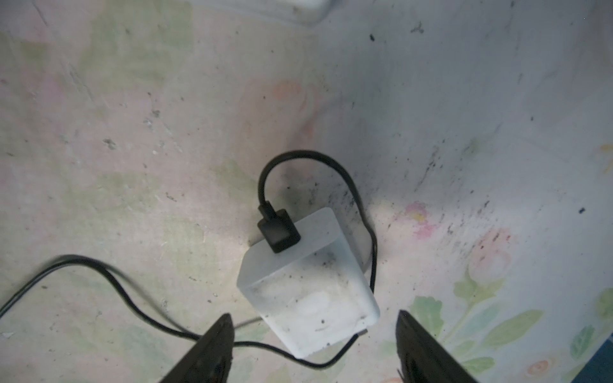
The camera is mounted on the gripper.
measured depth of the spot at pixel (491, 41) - 100 mm
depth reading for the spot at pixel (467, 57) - 101 mm
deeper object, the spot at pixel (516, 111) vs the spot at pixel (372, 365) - The spot at pixel (372, 365)
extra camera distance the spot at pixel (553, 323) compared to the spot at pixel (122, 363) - 40 mm
